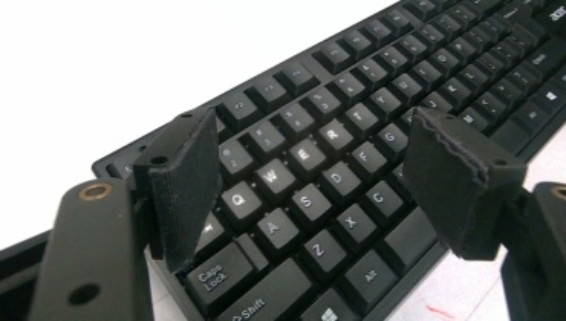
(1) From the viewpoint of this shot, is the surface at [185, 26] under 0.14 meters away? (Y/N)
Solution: N
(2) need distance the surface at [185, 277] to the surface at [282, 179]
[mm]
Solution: Best guess: 55 millimeters.
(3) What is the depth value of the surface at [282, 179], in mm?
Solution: Maybe 148 millimeters.
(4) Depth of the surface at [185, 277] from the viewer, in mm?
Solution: I'd estimate 127 millimeters.
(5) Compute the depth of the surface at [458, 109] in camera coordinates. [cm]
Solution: Roughly 18.4 centimeters.
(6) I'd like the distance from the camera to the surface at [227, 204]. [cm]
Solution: Maybe 14.0 centimeters.
